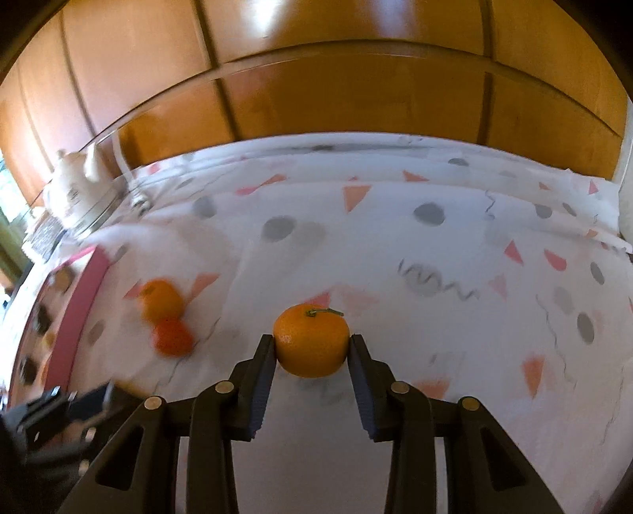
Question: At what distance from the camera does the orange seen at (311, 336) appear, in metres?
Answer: Approximately 0.107 m

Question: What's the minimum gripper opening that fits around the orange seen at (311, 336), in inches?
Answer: Approximately 1.4 in

